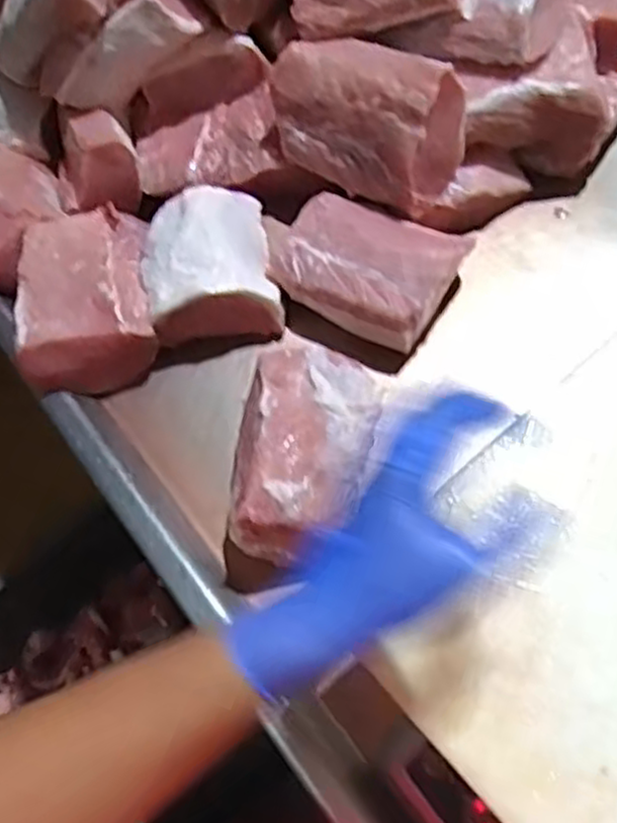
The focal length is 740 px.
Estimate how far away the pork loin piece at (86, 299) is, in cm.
68.6
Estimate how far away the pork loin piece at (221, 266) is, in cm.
70.3
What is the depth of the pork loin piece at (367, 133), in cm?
70.7
